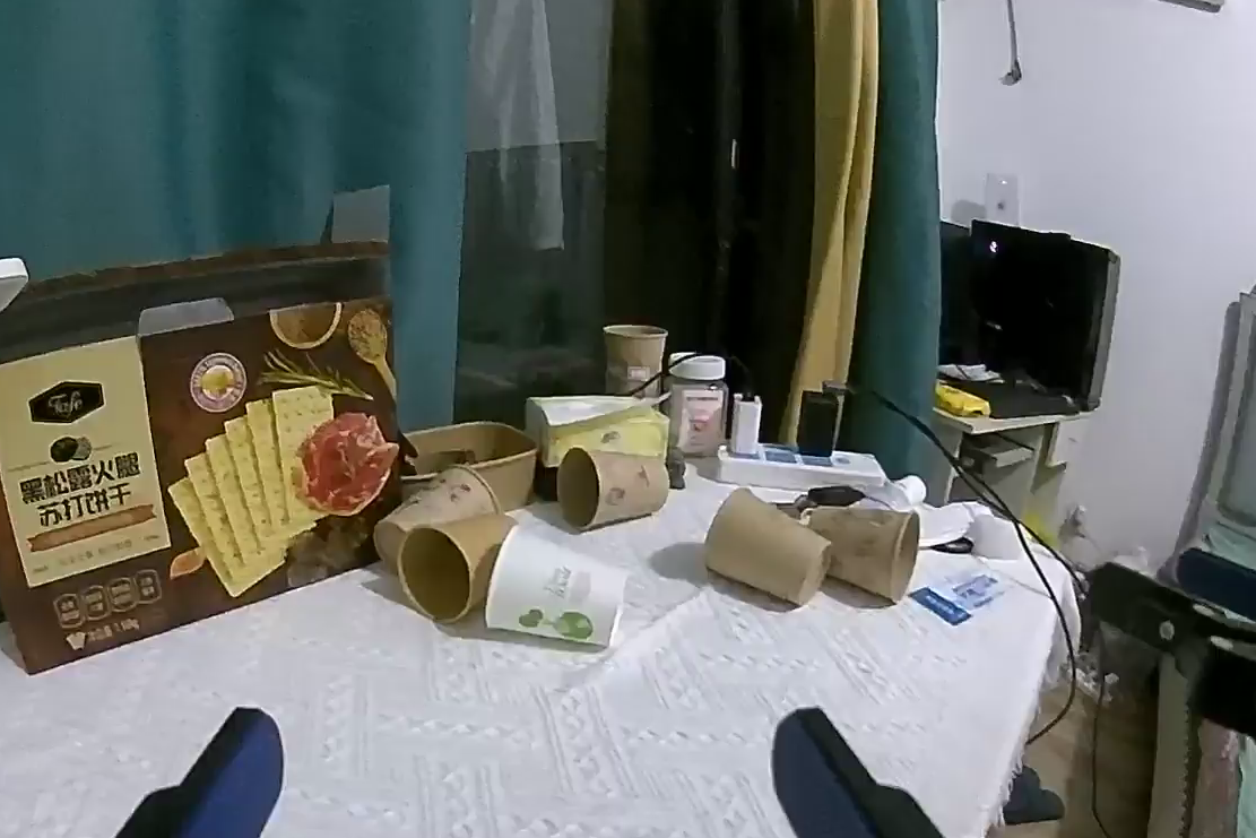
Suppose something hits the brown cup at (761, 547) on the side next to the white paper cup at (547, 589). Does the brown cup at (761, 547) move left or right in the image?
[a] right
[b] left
[a] right
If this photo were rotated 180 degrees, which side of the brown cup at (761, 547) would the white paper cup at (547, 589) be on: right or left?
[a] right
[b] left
[a] right
